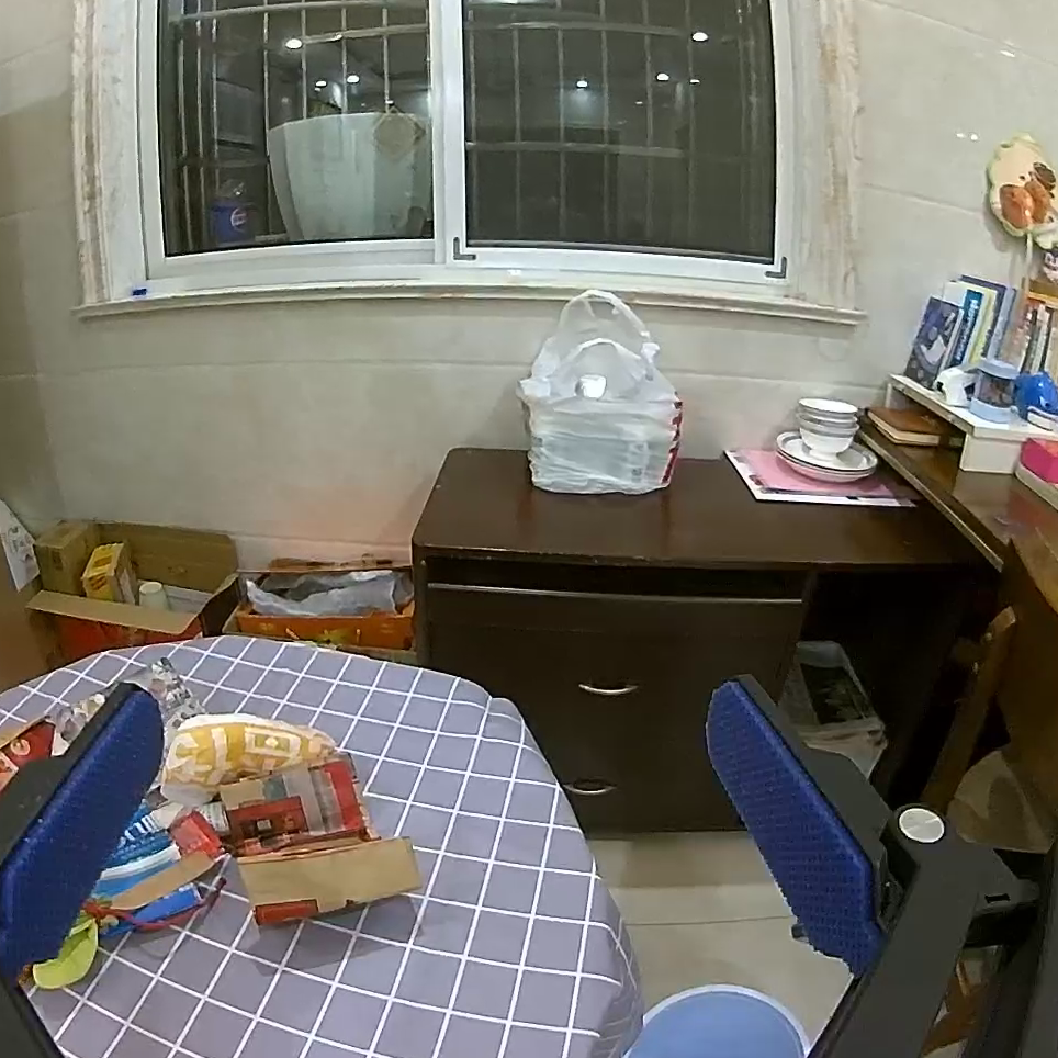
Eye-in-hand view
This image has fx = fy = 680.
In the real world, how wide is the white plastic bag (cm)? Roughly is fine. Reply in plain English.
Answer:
About 25 cm, judging by the image.
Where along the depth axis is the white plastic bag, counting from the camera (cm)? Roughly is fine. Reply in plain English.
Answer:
101 cm.
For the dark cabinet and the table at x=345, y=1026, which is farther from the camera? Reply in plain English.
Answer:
The dark cabinet, I'd say.
